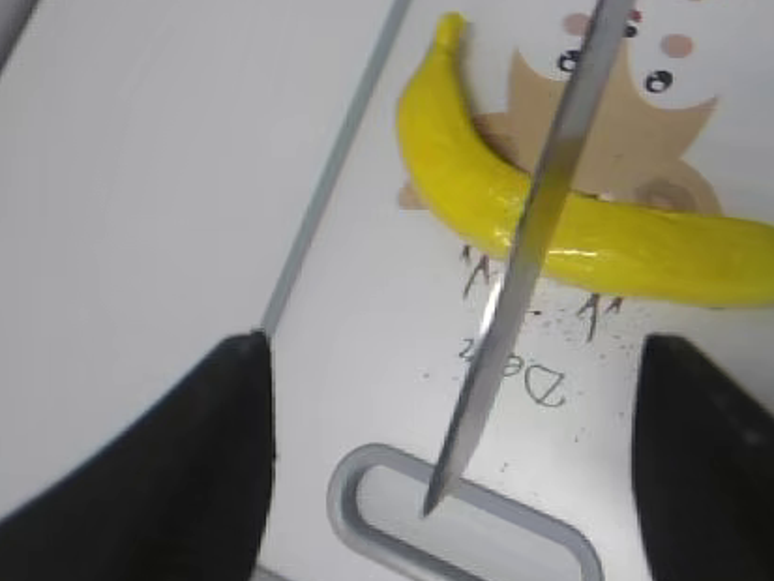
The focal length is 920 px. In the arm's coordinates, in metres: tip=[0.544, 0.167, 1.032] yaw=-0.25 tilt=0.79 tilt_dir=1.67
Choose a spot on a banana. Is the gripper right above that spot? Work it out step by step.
Banana: pixel (610, 248)
Where the gripper would land: (665, 487)
Offset right in the picture: about -0.009 m
Offset up in the picture: about 0.081 m
Picture right, in the arm's axes = (cos(yaw), sin(yaw)) = (cos(-0.25), sin(-0.25)) = (0.969, -0.247)
Picture up, in the arm's axes = (-sin(yaw), cos(yaw)) = (0.247, 0.969)
Move = offset right * picture right + offset up * picture up = -0.009 * (0.969, -0.247) + 0.081 * (0.247, 0.969) = (0.011, 0.081) m
Target = tip + move = (0.544, 0.167) + (0.011, 0.081) = (0.555, 0.248) m
Length of the move = sqrt(0.011^2 + 0.081^2) = 0.082 m
Lined up (within 0.02 m)? 0.082 >= 0.02, so no
